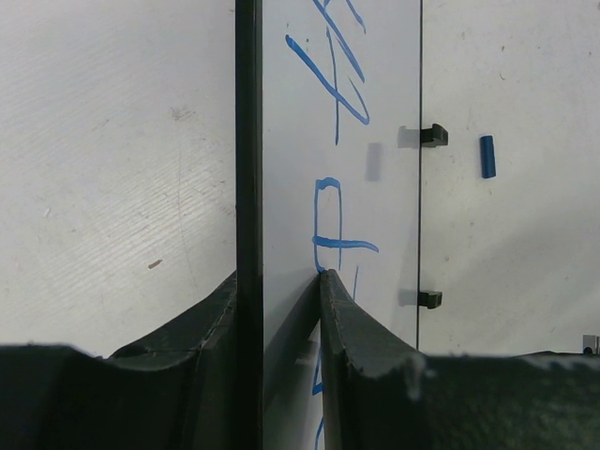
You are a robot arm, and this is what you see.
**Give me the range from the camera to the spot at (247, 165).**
Close to 10.1 cm.

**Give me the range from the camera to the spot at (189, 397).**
Close to 6.1 cm.

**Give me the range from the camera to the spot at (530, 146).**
Close to 41.7 cm.

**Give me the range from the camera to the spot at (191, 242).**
Close to 34.9 cm.

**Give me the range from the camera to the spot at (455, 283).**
Close to 40.3 cm.

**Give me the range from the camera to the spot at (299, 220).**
Close to 12.7 cm.

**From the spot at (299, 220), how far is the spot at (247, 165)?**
3.2 cm or so.

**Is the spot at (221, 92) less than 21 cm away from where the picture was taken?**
Nope.

